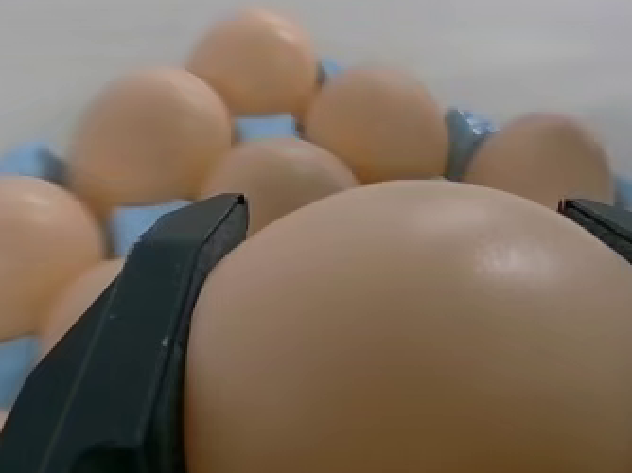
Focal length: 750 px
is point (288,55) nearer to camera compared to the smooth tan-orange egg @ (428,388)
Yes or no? No
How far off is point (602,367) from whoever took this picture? Around 0.065 metres
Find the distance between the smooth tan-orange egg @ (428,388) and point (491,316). Around 0.008 metres
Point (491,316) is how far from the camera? Around 0.065 metres
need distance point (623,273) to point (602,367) Around 0.012 metres
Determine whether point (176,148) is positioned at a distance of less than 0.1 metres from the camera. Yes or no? No
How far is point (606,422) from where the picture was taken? Around 0.064 metres
